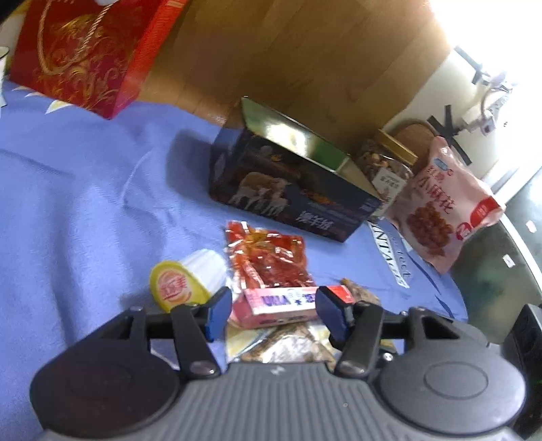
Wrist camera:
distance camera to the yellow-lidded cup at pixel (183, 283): 0.135m
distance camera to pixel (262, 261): 0.220m
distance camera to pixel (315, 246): 0.290m
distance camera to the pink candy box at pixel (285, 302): 0.180m
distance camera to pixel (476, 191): 0.395m
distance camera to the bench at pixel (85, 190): 0.155m
